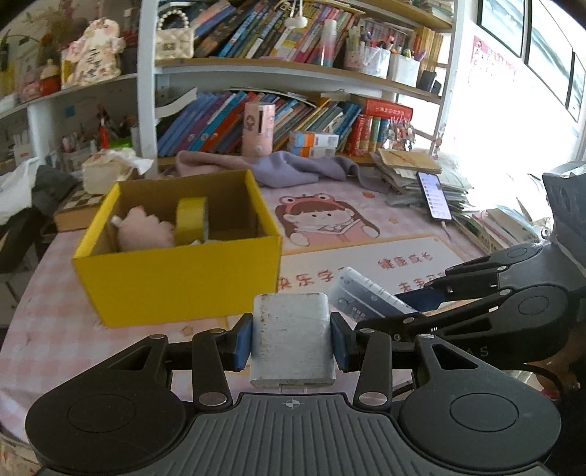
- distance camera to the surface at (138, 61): 17.7 in.
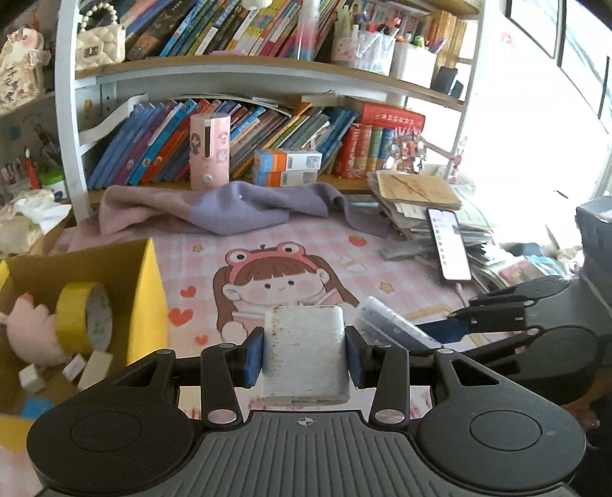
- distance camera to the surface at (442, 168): 28.4 in.
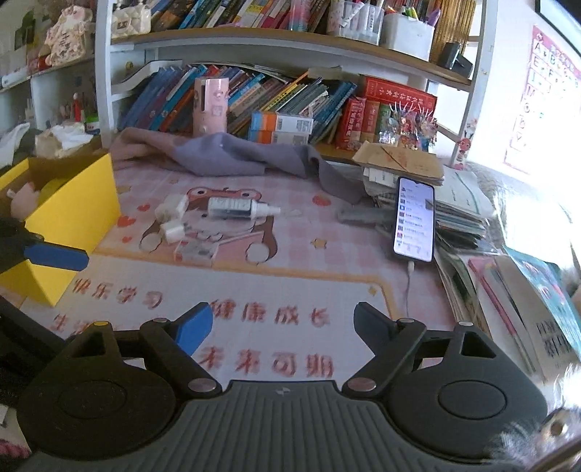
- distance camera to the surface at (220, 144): 21.3 in.
